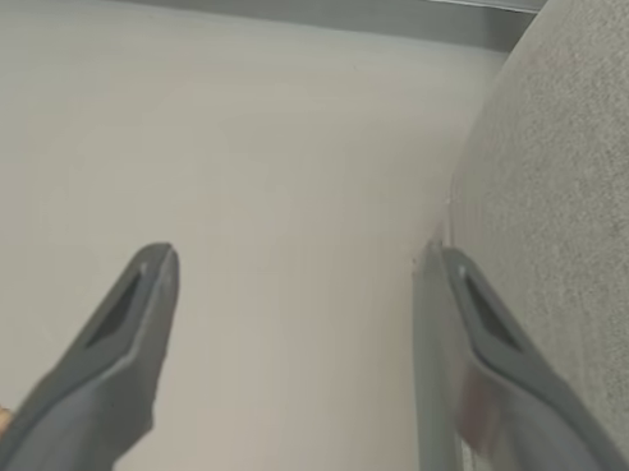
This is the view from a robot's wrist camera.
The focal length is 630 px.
The camera's distance to the spot at pixel column 280, row 152 comes out to 52.9 centimeters.
Looking at the spot at pixel column 618, row 217 and the spot at pixel column 73, row 225, the camera sits closer to the spot at pixel column 618, row 217.
Seen from the camera, the spot at pixel column 118, row 109 lies at a depth of 53.3 centimeters.
The photo places the spot at pixel column 189, row 124 at a depth of 53.3 centimeters.
The spot at pixel column 550, row 315 appears at a camera distance of 22.8 centimeters.
The z-distance from the camera to the spot at pixel column 459, row 0 is 57.5 centimeters.
